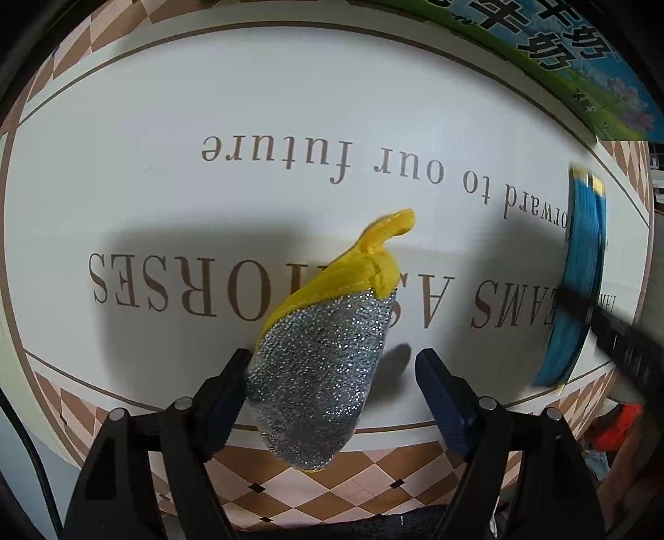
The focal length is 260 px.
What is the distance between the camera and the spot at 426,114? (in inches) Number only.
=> 5.5
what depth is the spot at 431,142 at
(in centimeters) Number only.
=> 14.7
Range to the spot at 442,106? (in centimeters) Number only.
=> 13.8
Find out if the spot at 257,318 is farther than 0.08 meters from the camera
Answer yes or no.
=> yes
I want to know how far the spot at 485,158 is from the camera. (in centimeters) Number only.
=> 15.3
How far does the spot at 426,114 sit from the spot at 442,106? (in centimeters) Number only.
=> 1.6
